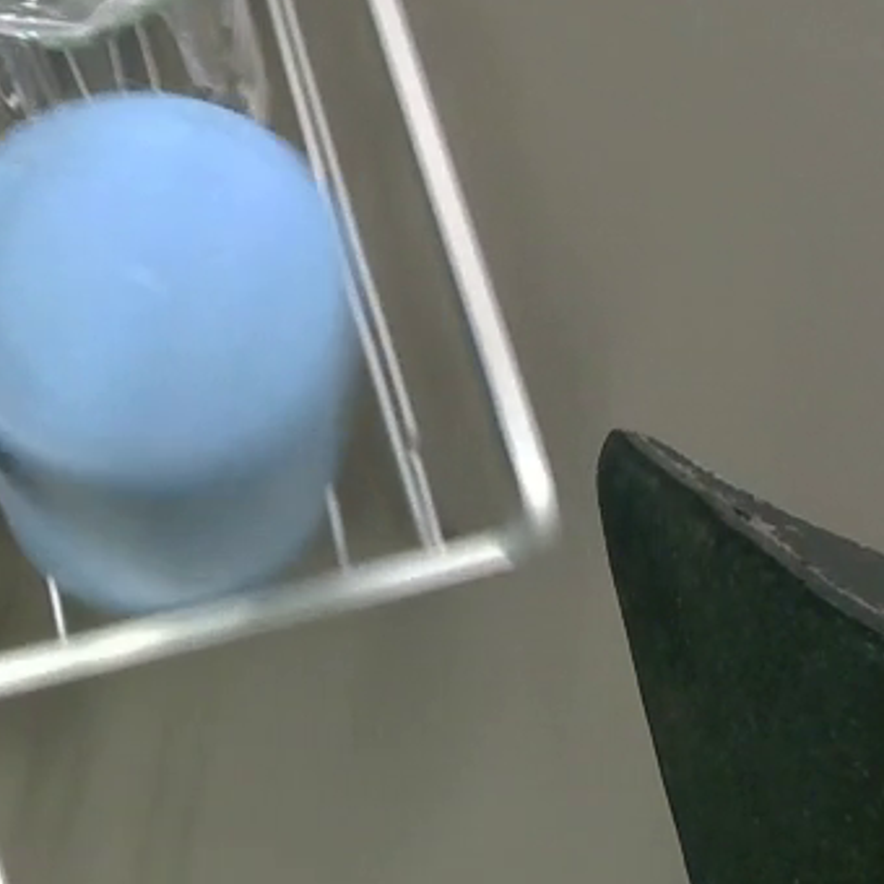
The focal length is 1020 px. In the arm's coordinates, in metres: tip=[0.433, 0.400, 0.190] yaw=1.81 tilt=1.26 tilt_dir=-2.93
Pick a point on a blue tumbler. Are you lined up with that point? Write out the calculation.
Blue tumbler: pixel (141, 313)
Where the gripper would land if lowered straight down: (291, 453)
Error right in the image: about -0.021 m
Error up in the image: about 0.014 m
Image right, in the arm's axes = (cos(yaw), sin(yaw)) = (cos(1.81), sin(1.81)) = (-0.237, 0.972)
Image up, in the arm's axes = (-sin(yaw), cos(yaw)) = (-0.972, -0.237)
Move = error right * image right + error up * image up = -0.021 * (-0.237, 0.972) + 0.014 * (-0.972, -0.237) = (-0.009, -0.024) m
New position = tip + move = (0.433, 0.400) + (-0.009, -0.024) = (0.424, 0.376) m
Length of the move = sqrt((-0.009)^2 + (-0.024)^2) = 0.026 m
Lined up (within 0.02 m)? 0.026 >= 0.02, so no
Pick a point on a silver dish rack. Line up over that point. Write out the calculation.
Silver dish rack: pixel (440, 503)
Where the gripper would land if lowered straight down: (291, 453)
Error right in the image: about 0.057 m
Error up in the image: about 0.027 m, ignoring height (the point only appears below the landing spot because of the viewpoint)
Image right, in the arm's axes = (cos(yaw), sin(yaw)) = (cos(1.81), sin(1.81)) = (-0.237, 0.972)
Image up, in the arm's axes = (-sin(yaw), cos(yaw)) = (-0.972, -0.237)
Move = error right * image right + error up * image up = 0.057 * (-0.237, 0.972) + 0.027 * (-0.972, -0.237) = (-0.040, 0.049) m
New position = tip + move = (0.433, 0.400) + (-0.040, 0.049) = (0.393, 0.449) m
Length of the move = sqrt((-0.040)^2 + 0.049^2) = 0.063 m
Lined up before the move (within 0.02 m)? 0.063 >= 0.02, so no
